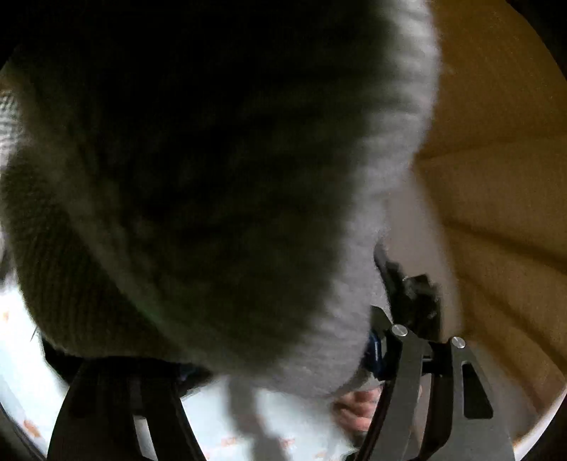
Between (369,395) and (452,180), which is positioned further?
(452,180)

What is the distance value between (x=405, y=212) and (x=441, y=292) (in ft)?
1.953

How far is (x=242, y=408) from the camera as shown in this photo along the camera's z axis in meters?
0.322

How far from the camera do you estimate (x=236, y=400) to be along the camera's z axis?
0.324 m

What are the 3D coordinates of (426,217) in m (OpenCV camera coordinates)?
(0.829, -0.100, 1.045)

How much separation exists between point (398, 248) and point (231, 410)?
3.762ft

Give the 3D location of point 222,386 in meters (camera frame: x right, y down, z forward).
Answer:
(-0.110, 0.279, 0.322)

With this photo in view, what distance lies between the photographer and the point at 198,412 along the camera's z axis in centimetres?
24.1

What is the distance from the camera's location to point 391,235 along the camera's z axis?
3.671 feet

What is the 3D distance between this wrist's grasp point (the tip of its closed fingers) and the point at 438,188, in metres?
1.122

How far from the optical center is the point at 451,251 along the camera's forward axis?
0.988 meters

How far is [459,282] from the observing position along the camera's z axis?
3.305 ft

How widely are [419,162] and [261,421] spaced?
123.1 centimetres

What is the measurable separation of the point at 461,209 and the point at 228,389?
1117 millimetres

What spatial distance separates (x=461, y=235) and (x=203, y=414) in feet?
4.056

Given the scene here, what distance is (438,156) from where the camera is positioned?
74.7cm

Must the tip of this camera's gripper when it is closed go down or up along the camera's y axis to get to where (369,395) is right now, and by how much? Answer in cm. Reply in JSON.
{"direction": "down", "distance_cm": 14.3}

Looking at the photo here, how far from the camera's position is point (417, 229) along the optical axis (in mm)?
1072

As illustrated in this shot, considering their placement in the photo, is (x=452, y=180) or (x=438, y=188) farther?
(x=438, y=188)

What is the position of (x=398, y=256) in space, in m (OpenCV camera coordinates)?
(0.675, 0.121, 1.130)

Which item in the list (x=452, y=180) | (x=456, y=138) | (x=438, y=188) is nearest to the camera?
(x=456, y=138)

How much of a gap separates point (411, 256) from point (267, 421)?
44.62 inches

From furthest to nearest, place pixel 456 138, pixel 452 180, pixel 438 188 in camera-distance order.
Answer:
pixel 438 188 > pixel 452 180 > pixel 456 138

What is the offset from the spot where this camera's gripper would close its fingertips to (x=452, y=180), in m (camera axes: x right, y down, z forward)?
(0.771, -0.280, 0.606)

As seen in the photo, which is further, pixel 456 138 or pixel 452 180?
pixel 452 180

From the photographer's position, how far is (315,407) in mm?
529
